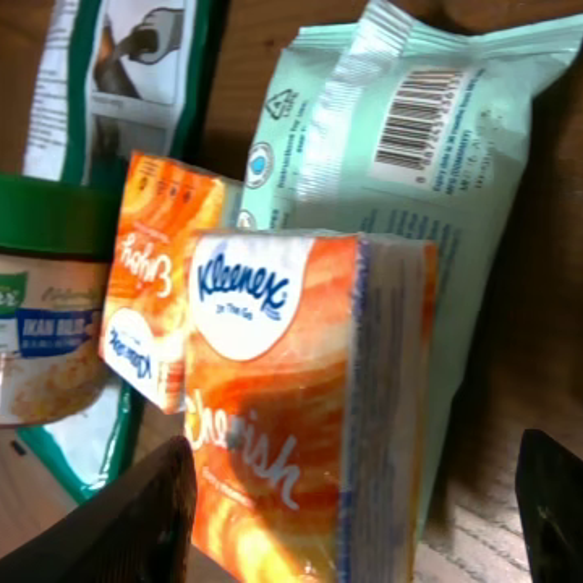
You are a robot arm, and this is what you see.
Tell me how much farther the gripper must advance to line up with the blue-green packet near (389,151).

1.9 inches.

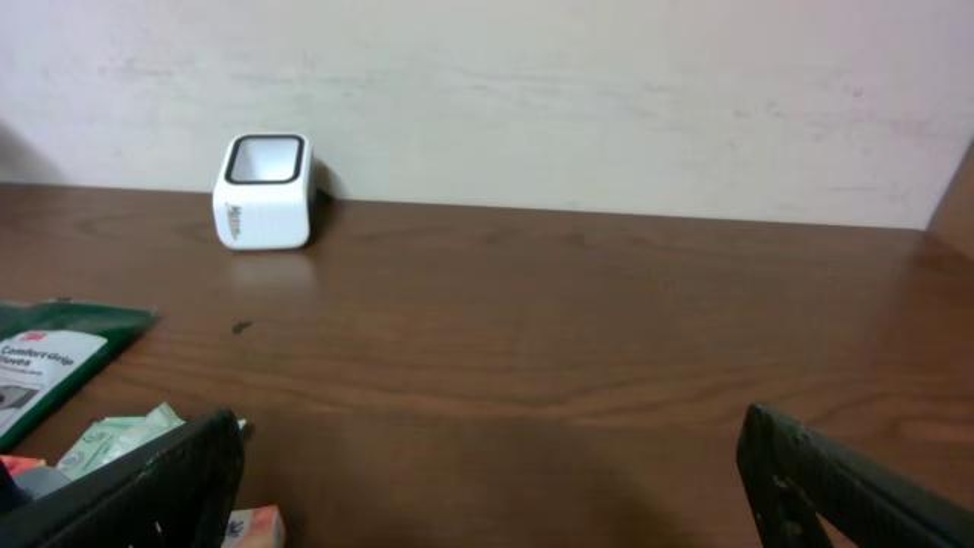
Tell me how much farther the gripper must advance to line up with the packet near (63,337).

8.8 inches.

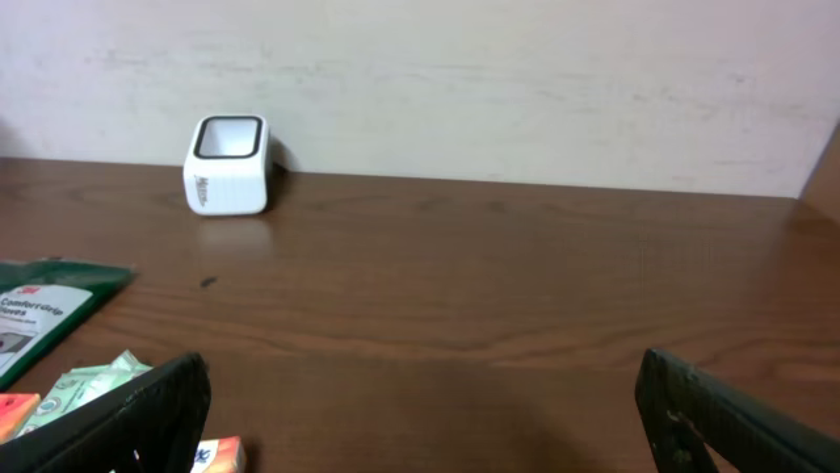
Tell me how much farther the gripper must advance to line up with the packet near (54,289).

8.8 inches.

